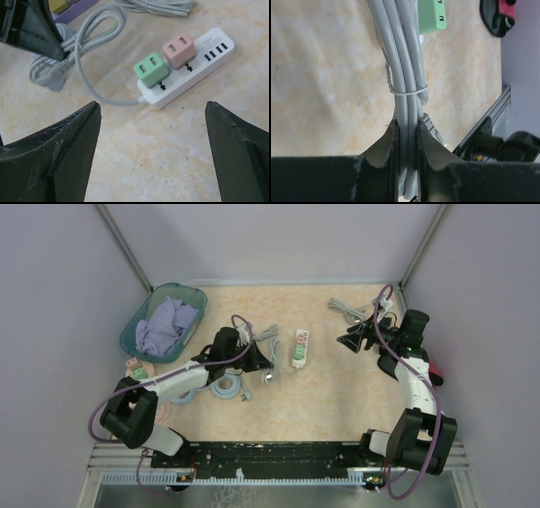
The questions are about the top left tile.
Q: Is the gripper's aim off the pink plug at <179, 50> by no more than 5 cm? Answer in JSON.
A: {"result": false}
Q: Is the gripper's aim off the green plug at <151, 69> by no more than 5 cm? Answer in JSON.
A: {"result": false}
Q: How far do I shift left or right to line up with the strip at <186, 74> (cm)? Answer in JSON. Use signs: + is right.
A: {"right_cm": 4.3}
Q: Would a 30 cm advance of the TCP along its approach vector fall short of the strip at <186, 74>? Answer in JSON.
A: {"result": false}
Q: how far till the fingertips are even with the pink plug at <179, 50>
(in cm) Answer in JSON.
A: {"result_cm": 16.0}
